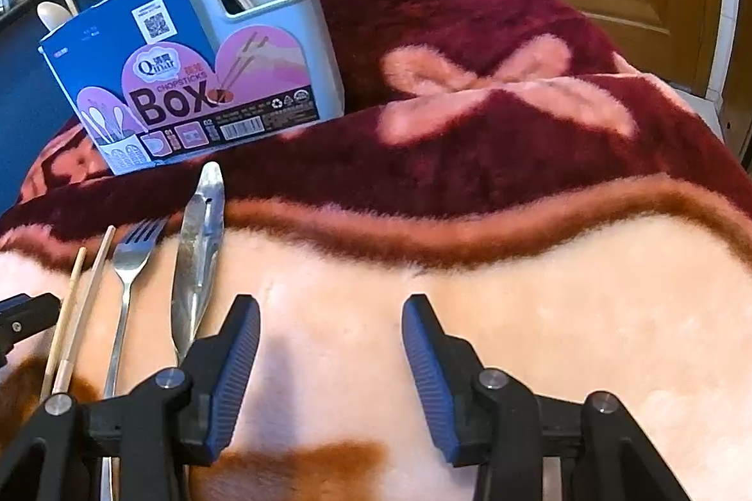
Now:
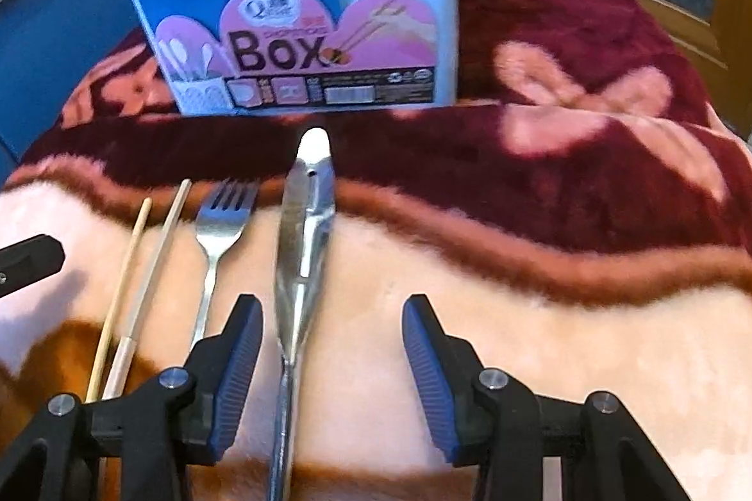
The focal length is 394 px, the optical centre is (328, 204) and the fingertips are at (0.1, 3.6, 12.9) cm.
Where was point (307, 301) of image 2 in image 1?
[200, 306]
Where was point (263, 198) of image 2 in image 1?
[169, 229]
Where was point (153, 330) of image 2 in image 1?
[87, 351]
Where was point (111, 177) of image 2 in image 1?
[56, 237]
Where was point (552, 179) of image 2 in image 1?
[429, 158]
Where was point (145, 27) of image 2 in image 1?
[69, 101]
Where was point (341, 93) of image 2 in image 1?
[234, 128]
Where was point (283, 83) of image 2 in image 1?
[184, 129]
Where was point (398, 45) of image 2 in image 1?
[271, 73]
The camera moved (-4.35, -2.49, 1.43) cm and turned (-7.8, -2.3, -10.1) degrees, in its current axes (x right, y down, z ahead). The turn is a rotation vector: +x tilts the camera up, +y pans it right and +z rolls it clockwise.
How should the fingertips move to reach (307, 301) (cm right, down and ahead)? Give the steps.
Same point in image 1: (200, 306)
Lens distortion: too large to triangulate
Depth by eye ≈ 14.4 cm
Right of the camera = (x - centre x) * depth / focal length = (307 - 328) * 14.4 / 394 = -0.8 cm
Down from the camera = (y - centre y) * depth / focal length = (301 - 204) * 14.4 / 394 = 3.5 cm
From the fingertips = (right, down, depth) - fingertips = (-0.8, 3.5, 14.4) - (0.1, 3.6, 12.9) = (-0.9, -0.1, 1.5) cm
Would closing now pinch that exact spot? maybe
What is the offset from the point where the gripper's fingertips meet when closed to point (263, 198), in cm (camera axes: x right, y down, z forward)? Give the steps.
Same point in image 1: (169, 229)
Lens distortion: too large to triangulate
Depth by eye ≈ 18.4 cm
Right of the camera = (x - centre x) * depth / focal length = (263 - 328) * 18.4 / 394 = -3.0 cm
Down from the camera = (y - centre y) * depth / focal length = (198 - 204) * 18.4 / 394 = -0.3 cm
From the fingertips = (right, down, depth) - fingertips = (-3.0, -0.3, 18.4) - (0.1, 3.6, 12.9) = (-3.1, -3.9, 5.5) cm
Would closing now pinch that exact spot? no
